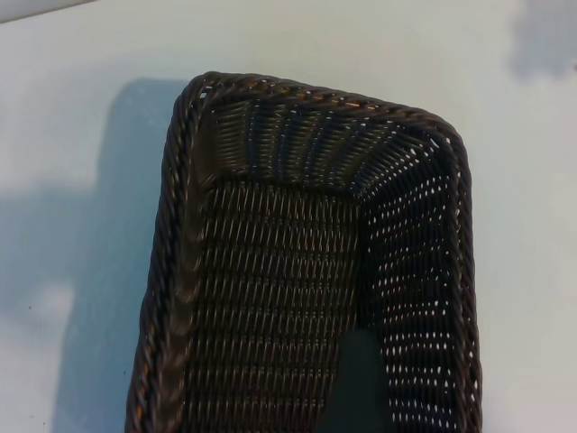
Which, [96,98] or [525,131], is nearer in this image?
[96,98]

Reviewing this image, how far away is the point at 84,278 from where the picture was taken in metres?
0.35

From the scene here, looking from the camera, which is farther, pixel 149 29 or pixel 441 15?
pixel 441 15

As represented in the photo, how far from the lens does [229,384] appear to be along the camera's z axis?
1.090 feet

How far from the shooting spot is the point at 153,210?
1.234 ft

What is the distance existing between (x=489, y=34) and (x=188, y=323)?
448 mm

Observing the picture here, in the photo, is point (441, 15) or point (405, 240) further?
point (441, 15)

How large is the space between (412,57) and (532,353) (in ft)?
1.02

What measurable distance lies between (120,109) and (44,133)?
6.0cm

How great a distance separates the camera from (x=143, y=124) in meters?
0.40

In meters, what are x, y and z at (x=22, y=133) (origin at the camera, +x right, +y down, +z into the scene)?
(-0.210, -0.055, 0.365)

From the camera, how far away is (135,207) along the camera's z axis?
373mm

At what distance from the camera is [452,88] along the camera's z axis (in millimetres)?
489

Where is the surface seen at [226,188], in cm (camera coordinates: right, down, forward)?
(-5.3, -1.3, 37.1)

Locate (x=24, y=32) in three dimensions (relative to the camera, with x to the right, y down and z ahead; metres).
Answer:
(-0.221, -0.141, 0.387)

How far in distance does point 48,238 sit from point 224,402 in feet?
0.58

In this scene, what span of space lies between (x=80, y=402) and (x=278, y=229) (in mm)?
184

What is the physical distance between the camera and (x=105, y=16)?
411mm

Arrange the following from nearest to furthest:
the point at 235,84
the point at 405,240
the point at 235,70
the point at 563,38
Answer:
the point at 235,84
the point at 405,240
the point at 235,70
the point at 563,38

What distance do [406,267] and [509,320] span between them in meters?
0.16

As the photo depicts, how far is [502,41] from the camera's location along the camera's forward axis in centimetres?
53.2

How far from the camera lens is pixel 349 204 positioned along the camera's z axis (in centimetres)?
39.9

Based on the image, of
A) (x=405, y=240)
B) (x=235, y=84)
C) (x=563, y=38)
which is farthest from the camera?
(x=563, y=38)
